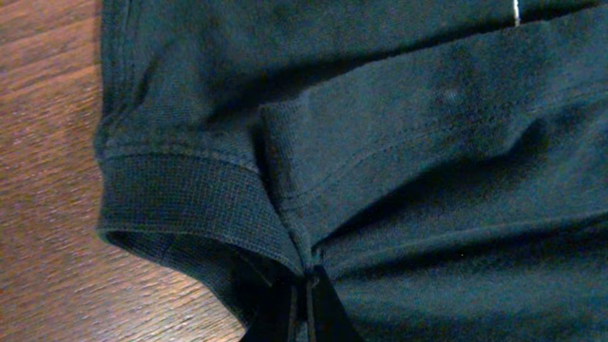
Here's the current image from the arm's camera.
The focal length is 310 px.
Question: Should the hand be moved left or right to match up with the cloth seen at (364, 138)?
Answer: Right.

Question: How far forward until the jaws are level with the cloth, in cm?
Answer: About 2.8cm.

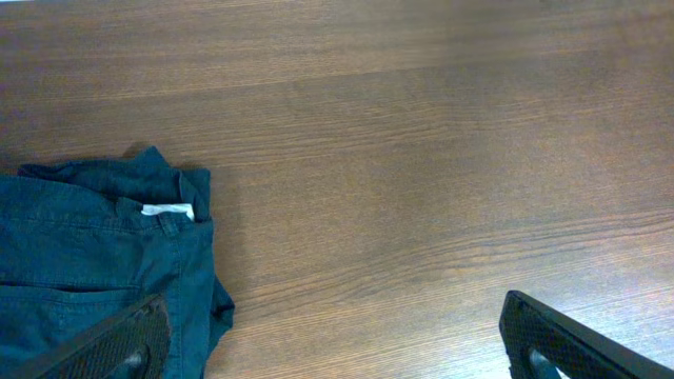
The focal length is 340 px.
Question: Should the hand be moved left or right to match up with the cloth seen at (92, 254)?
Answer: Left.

Question: How far forward until the jaws are level with the cloth seen at (92, 254), in cm?
Answer: About 19.3cm.

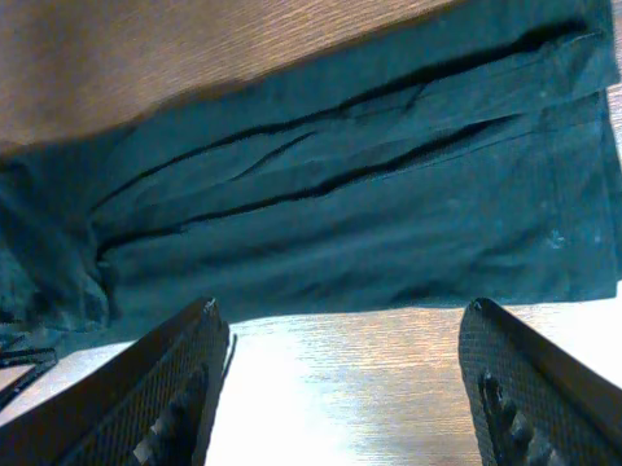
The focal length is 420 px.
Question: Should the hand be moved left or right to match up with the navy garment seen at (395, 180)?
Answer: Right.

Question: How far forward until the jaws are level with the navy garment, in cm?
Answer: About 17.9cm.

